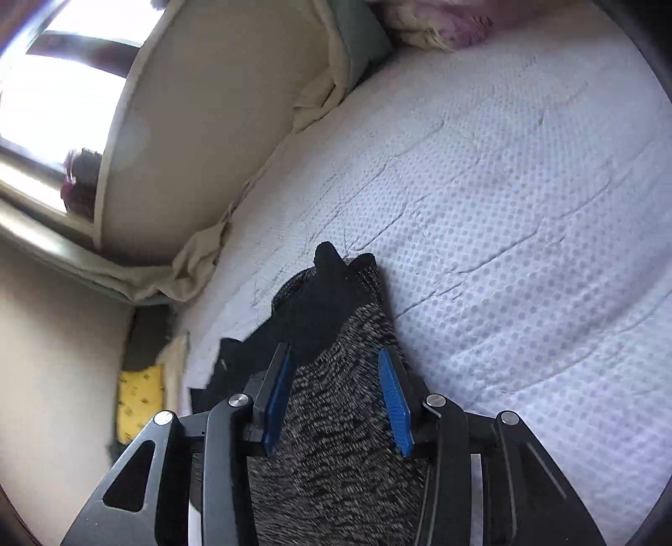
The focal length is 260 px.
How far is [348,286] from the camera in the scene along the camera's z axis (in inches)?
6.86

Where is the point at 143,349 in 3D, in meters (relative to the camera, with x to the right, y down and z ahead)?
(-0.866, 0.291, 0.925)

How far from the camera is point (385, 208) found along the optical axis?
8.10 inches

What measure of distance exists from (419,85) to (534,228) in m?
0.241

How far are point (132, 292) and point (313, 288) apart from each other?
3.295 feet

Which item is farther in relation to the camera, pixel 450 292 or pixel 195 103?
pixel 195 103

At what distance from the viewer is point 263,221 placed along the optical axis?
19.06 inches

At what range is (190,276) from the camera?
815mm

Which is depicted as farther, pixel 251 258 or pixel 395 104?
pixel 251 258

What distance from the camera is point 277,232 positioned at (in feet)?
1.308

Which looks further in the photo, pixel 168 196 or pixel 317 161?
pixel 168 196

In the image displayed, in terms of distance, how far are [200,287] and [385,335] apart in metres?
0.750

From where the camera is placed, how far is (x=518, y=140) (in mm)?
118

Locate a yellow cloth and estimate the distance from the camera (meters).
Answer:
[139,399], 0.684 meters

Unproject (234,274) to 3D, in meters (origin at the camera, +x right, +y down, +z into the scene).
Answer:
(-0.209, -0.023, 0.521)

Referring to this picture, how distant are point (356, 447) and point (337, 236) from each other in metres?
0.186

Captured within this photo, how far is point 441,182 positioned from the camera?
0.542 ft

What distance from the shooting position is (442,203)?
6.30 inches
